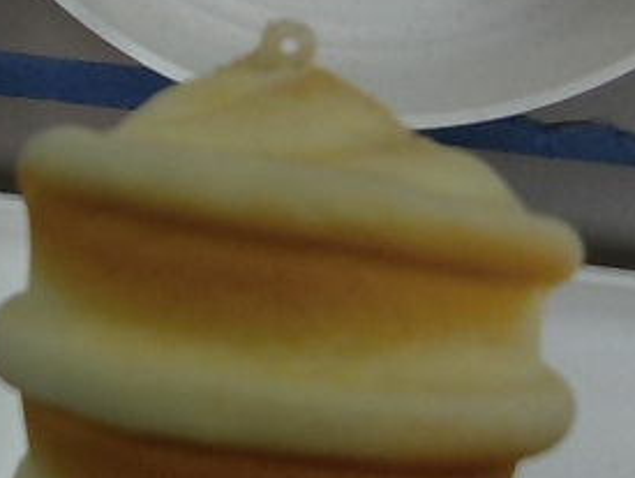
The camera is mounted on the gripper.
[INFO] lens-to-point [589, 111] distance: 9.9 in.
[INFO] point [109, 472] depth from viewpoint: 4.0 in.
[INFO] point [275, 257] depth from viewpoint: 3.8 in.
[INFO] point [555, 56] distance to camera: 8.8 in.
[INFO] point [439, 176] depth (from camera): 4.8 in.
[INFO] camera range to point [615, 160]: 10.0 in.
